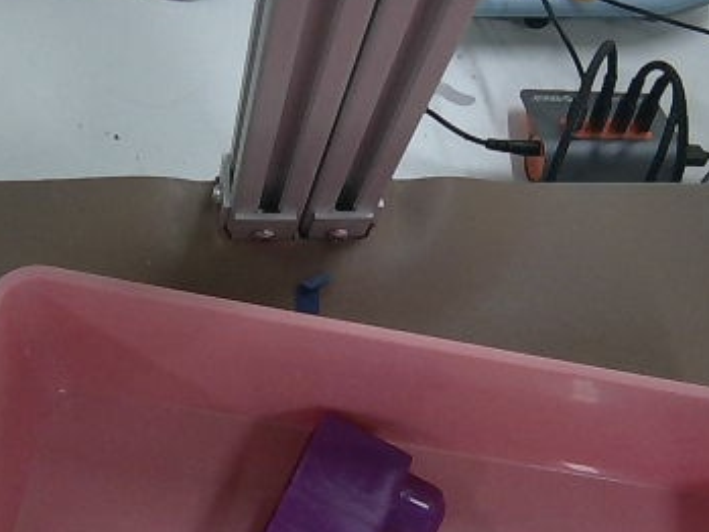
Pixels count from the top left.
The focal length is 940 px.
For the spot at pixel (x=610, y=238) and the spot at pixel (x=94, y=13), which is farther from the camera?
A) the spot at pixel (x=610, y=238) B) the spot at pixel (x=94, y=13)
B) the spot at pixel (x=94, y=13)

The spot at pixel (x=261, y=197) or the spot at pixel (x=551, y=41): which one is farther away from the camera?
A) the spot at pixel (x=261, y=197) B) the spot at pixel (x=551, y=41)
B) the spot at pixel (x=551, y=41)

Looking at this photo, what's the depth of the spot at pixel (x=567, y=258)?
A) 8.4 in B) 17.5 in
B) 17.5 in

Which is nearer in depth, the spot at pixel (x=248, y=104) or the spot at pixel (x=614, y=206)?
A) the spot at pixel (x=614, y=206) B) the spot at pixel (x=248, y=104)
B) the spot at pixel (x=248, y=104)

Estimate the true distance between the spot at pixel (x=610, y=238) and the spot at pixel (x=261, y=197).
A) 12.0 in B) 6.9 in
B) 6.9 in

